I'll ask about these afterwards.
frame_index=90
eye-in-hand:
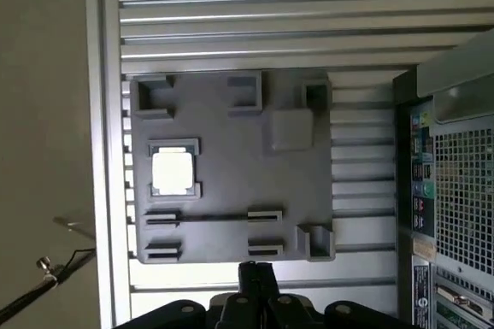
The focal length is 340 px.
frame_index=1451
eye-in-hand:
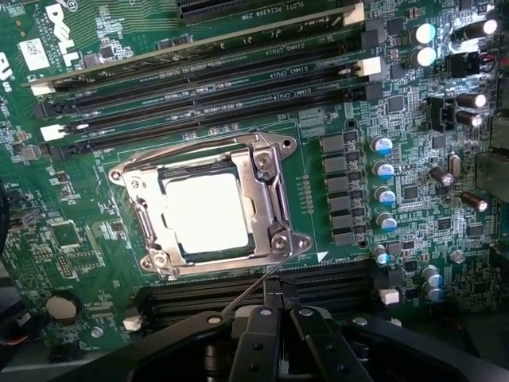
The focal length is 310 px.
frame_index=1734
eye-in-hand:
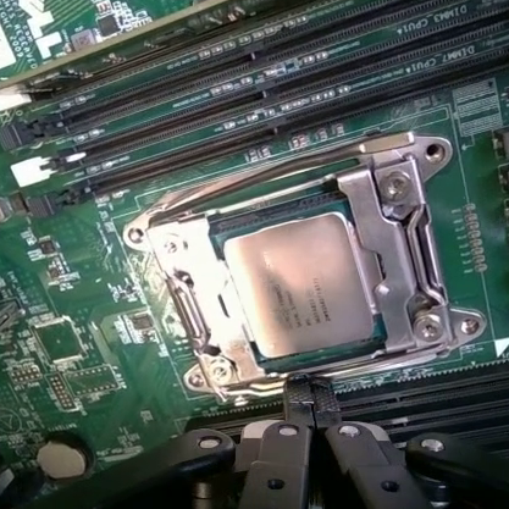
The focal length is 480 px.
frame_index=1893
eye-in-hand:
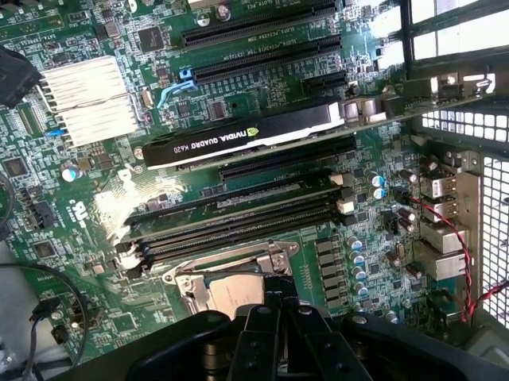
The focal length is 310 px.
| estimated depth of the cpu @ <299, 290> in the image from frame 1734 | 14.6 centimetres |
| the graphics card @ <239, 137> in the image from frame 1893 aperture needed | 1.3 centimetres |
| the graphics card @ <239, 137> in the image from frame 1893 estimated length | 8.6 centimetres |
